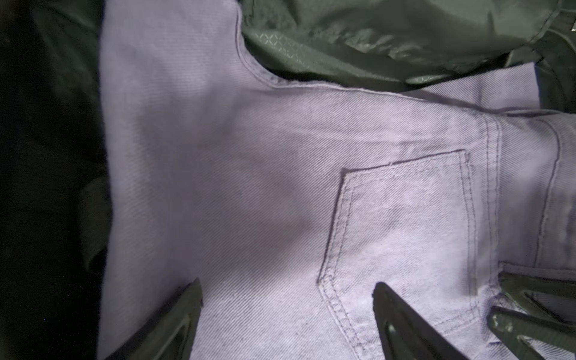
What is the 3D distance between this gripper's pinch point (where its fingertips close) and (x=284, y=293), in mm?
28

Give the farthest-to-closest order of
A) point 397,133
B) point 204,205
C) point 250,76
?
1. point 397,133
2. point 250,76
3. point 204,205

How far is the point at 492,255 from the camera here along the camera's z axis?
0.16 meters

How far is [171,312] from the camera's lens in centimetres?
7.4

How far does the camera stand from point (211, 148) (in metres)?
0.12

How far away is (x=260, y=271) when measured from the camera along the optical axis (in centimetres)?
11.7

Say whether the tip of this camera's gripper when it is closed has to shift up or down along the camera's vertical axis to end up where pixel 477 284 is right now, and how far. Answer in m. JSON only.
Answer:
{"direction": "down", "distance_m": 0.027}

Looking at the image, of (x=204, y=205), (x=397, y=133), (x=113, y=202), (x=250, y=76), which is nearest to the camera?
(x=113, y=202)

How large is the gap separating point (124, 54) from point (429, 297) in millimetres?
221

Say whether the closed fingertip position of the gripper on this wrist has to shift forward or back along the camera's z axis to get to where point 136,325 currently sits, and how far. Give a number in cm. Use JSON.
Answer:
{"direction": "back", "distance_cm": 1.9}

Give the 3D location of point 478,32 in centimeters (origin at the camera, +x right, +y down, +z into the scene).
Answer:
(13.7, -9.8, 14.5)

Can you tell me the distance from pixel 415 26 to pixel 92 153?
0.656ft

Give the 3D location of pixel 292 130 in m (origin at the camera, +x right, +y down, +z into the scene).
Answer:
(0.004, -0.031, 0.138)

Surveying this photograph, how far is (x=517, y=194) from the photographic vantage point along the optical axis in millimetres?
162

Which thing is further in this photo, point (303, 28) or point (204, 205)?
point (303, 28)

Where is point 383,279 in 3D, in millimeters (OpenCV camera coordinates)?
(66, 64, 138)

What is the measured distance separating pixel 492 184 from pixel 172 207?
229mm

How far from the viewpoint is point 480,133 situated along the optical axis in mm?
161

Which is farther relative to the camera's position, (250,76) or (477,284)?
(477,284)

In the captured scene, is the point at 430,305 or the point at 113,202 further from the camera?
the point at 430,305

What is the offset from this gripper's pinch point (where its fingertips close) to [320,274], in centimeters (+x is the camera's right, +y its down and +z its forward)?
(2.2, 0.5, 3.3)

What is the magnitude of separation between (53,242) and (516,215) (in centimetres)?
28.5

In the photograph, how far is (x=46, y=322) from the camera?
0.224ft

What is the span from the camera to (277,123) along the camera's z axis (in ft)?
0.45

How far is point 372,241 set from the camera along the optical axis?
13.7cm

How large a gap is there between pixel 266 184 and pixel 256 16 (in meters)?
0.10

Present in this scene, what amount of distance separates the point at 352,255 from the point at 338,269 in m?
0.01
